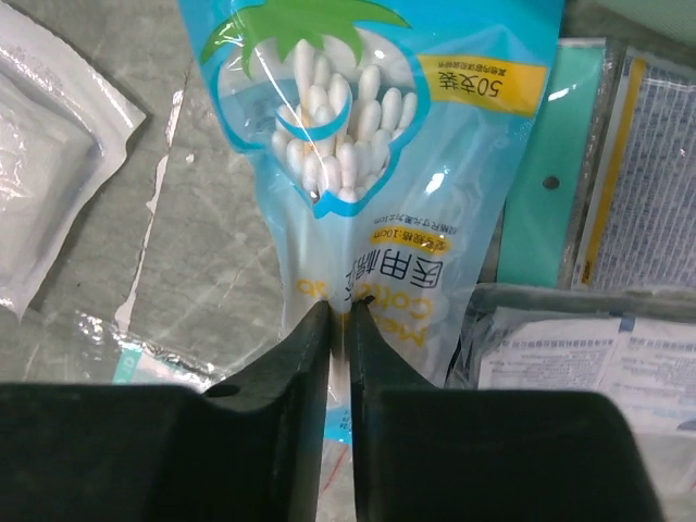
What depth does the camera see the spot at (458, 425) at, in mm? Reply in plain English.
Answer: The camera sees the spot at (458, 425) at a depth of 32 mm.
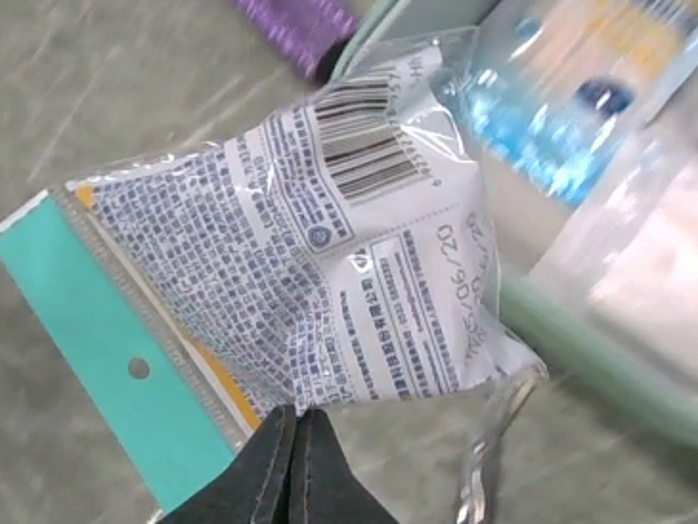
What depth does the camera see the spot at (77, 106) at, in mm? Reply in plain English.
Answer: The camera sees the spot at (77, 106) at a depth of 447 mm.
